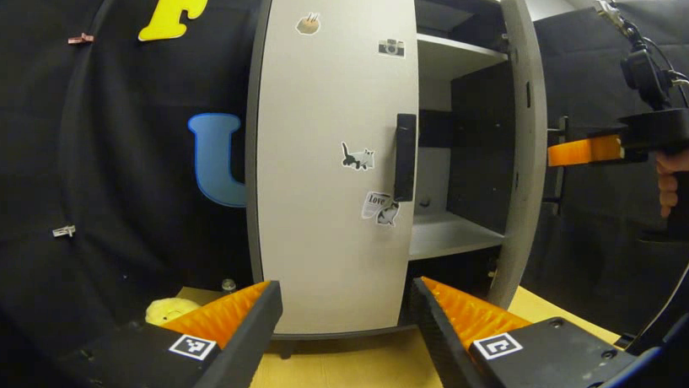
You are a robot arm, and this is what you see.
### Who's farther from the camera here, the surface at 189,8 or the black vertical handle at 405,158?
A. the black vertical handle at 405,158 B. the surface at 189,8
B

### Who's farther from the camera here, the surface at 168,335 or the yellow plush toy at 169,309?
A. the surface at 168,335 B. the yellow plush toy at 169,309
B

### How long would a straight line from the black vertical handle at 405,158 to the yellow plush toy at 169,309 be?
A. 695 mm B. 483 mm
A

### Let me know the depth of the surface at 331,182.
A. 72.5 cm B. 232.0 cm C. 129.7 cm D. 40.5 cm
D

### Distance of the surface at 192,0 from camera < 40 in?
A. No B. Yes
B

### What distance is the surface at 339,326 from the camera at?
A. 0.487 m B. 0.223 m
A

